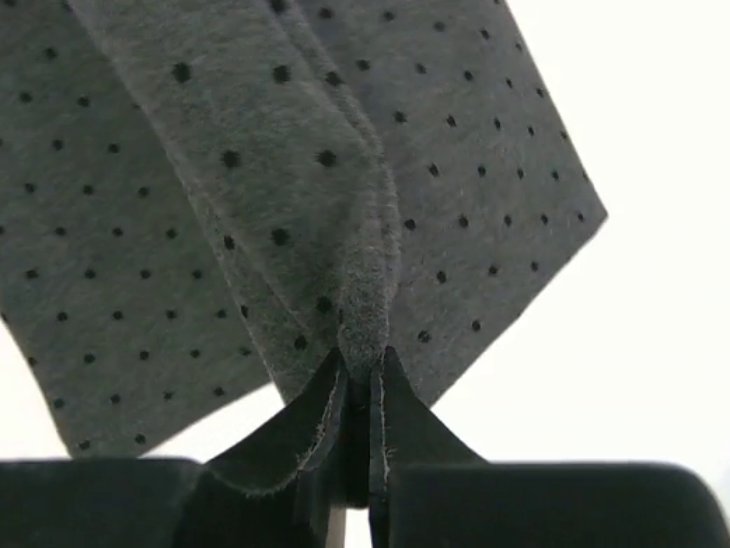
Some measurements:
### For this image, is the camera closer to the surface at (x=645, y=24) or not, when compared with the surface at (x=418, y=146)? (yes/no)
no

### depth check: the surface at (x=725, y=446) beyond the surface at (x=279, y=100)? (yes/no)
yes

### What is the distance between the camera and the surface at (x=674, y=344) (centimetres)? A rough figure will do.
31

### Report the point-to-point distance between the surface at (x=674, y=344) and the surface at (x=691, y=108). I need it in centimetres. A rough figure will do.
13

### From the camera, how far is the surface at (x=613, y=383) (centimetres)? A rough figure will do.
30

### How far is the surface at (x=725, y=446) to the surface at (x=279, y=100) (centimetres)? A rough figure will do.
33

